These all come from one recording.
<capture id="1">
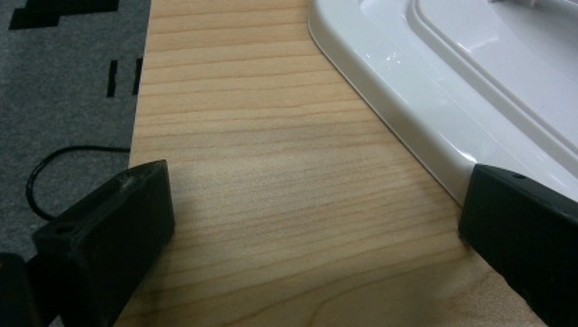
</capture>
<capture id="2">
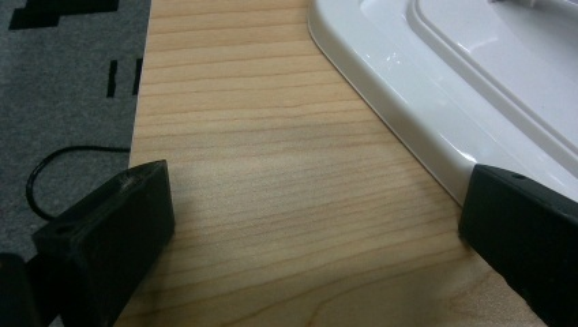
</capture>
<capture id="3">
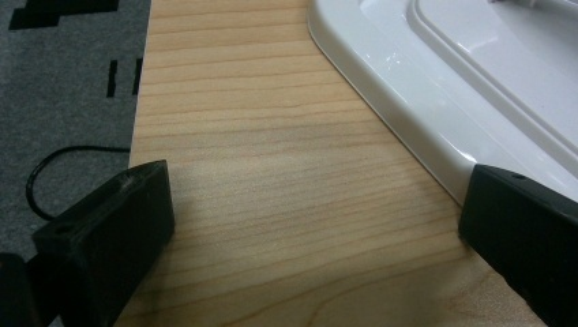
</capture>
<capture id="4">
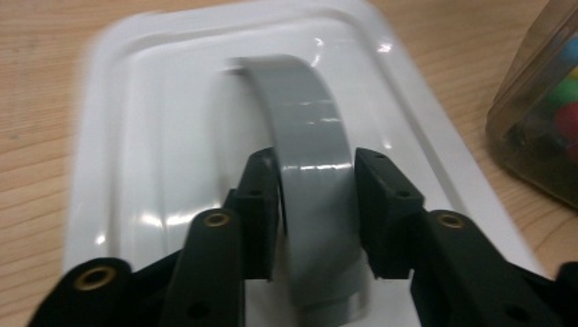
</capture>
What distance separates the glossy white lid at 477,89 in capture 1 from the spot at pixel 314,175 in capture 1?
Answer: About 0.076 m, straight-line.
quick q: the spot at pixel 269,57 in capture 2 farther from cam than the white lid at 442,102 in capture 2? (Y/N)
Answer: Y
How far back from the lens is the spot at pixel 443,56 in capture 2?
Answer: Roughly 0.123 m from the viewpoint.
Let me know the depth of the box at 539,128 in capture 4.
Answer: The camera is 0.127 m from the box at 539,128 in capture 4.
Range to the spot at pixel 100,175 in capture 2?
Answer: It's 0.716 m away.
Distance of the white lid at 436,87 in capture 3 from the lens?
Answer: About 0.107 m from the camera.
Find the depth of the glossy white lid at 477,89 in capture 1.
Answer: 0.118 m.
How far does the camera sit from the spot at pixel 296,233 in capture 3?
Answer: Roughly 0.098 m.
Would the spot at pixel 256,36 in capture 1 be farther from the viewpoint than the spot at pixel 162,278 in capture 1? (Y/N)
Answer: Y
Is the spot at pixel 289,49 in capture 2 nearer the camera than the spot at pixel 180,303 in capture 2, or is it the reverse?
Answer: The nearer one is the spot at pixel 180,303 in capture 2.
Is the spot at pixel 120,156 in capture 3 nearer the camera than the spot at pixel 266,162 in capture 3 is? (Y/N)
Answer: N
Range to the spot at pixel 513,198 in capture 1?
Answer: Roughly 0.068 m from the viewpoint.
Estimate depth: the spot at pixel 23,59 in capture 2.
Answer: About 0.868 m from the camera.
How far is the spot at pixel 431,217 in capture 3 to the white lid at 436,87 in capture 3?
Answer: Straight line: 0.047 m.
